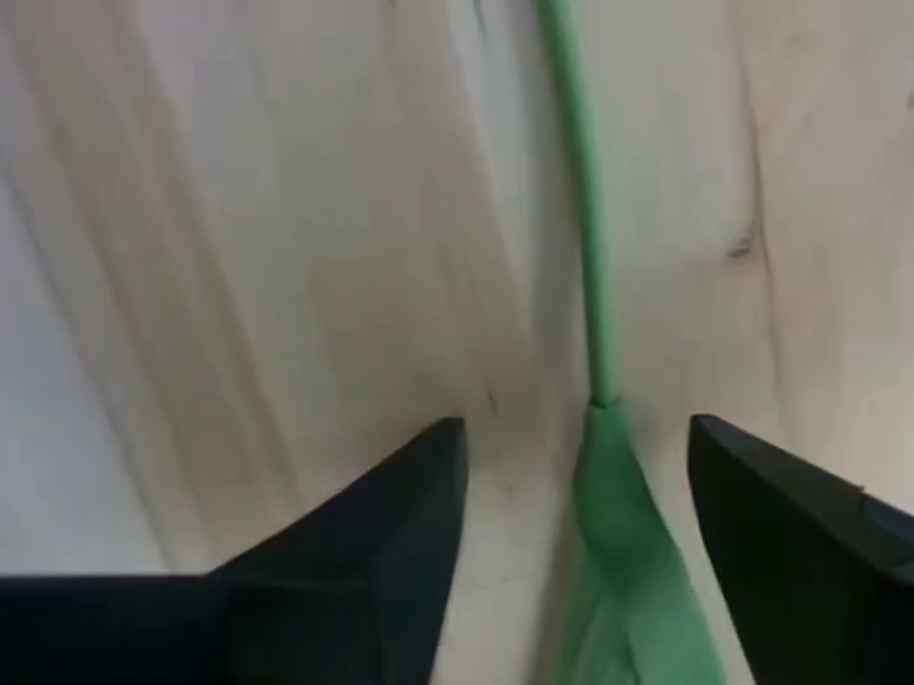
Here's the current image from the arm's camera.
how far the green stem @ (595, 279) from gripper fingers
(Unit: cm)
About 3.0 cm.
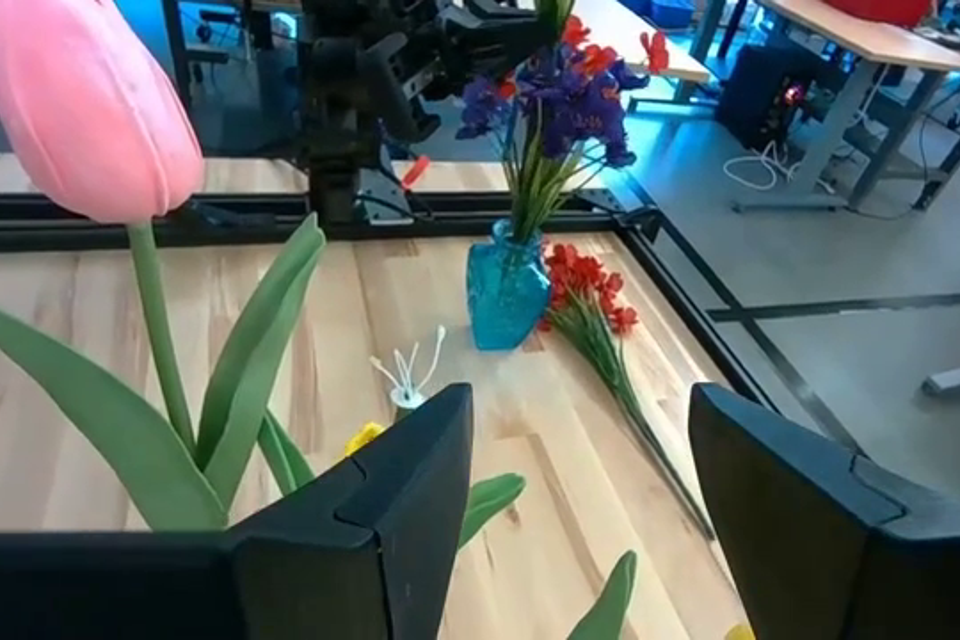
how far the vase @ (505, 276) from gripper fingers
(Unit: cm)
About 41.9 cm.
